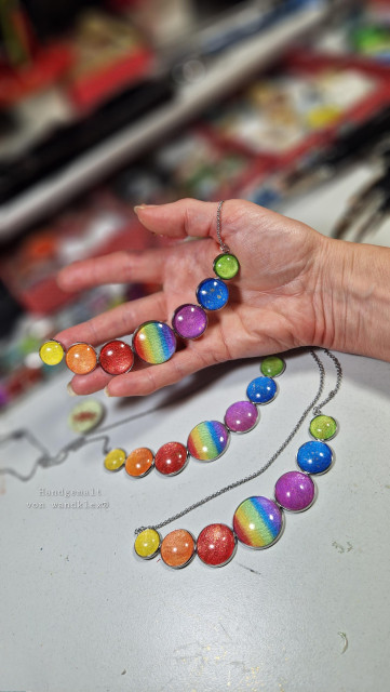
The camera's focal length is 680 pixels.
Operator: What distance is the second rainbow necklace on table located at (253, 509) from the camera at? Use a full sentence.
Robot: The second rainbow necklace on table located at (253, 509) is at a depth of 32.9 cm.
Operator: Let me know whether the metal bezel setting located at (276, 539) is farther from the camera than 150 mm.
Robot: Yep
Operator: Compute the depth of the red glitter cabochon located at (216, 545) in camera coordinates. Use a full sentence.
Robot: Looking through the camera, the red glitter cabochon located at (216, 545) is about 32.5 cm away.
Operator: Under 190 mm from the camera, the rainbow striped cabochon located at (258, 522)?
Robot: Nope
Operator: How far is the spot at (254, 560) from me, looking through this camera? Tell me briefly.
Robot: The spot at (254, 560) sits 32.0 cm from the camera.
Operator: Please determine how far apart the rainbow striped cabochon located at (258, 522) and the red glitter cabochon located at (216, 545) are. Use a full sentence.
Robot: A string stretched from the rainbow striped cabochon located at (258, 522) to the red glitter cabochon located at (216, 545) would measure 2.3 cm.
